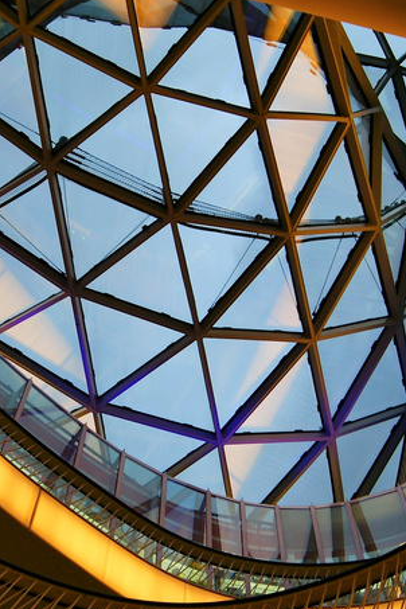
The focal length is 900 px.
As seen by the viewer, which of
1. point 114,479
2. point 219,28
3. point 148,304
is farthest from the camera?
point 148,304

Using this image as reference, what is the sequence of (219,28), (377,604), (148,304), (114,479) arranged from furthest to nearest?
(148,304), (219,28), (114,479), (377,604)

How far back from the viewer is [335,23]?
2183cm

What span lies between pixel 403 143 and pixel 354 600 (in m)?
17.3

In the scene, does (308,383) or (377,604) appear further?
(308,383)

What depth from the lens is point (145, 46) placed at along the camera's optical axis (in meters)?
22.4

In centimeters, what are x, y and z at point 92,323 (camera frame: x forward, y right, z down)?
(2667, -331, 58)

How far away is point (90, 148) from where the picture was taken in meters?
24.4

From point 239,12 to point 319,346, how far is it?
31.2 ft

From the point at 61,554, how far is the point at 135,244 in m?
13.6

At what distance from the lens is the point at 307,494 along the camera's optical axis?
94.1ft

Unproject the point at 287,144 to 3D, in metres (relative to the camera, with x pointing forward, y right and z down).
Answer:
(23.50, 2.07, -3.99)

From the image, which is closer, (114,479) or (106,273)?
(114,479)

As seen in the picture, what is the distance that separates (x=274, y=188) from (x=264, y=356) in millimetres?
5330

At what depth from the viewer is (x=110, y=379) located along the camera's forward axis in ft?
90.2

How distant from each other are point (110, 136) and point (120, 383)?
24.5ft

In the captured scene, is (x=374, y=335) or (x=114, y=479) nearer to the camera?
(x=114, y=479)

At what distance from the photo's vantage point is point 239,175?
24.2 meters

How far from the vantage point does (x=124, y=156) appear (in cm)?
2446

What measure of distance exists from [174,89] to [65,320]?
304 inches

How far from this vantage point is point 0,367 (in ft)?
49.0

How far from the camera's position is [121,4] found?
21.8 meters

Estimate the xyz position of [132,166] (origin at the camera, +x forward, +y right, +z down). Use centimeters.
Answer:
(2452, -193, -368)
